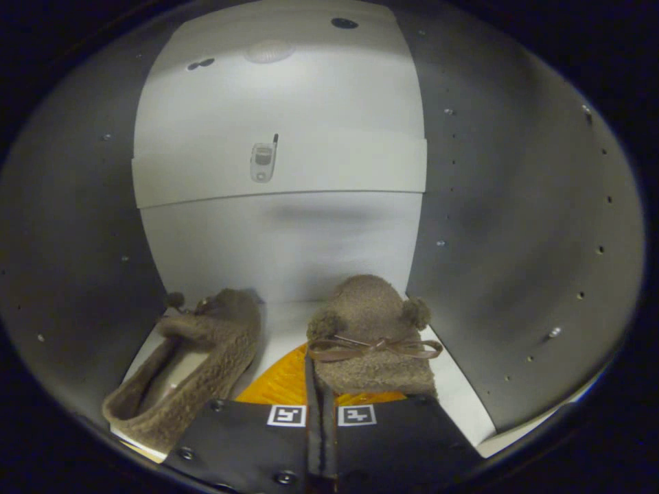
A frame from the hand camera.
1. Pick the nearer of the spot at pixel (227, 333) and the spot at pixel (204, 237).
(A) the spot at pixel (204, 237)
(B) the spot at pixel (227, 333)
B
2. Looking at this photo, what's the depth of the white shelf at (279, 171)?
(A) 21.6 centimeters
(B) 10.5 centimeters
A
3. Please report the distance between the lens and the spot at pixel (425, 221).
(A) 17.2 centimeters
(B) 35.2 centimeters
(C) 24.6 centimeters
(D) 50.4 centimeters
C
4. What distance separates the cabinet floor at (283, 322) from the camera?
(A) 24.4 centimeters
(B) 50.0 centimeters
A
5. please estimate depth for the spot at pixel (149, 187)
(A) 34.9 centimeters
(B) 19.1 centimeters
B
6. closer one? the spot at pixel (394, 262) / the spot at pixel (424, 161)
(A) the spot at pixel (394, 262)
(B) the spot at pixel (424, 161)
B
7. How far from the cabinet floor at (283, 322) is the white shelf at (279, 171)?
(A) 19.2 centimeters
(B) 31.2 centimeters
A
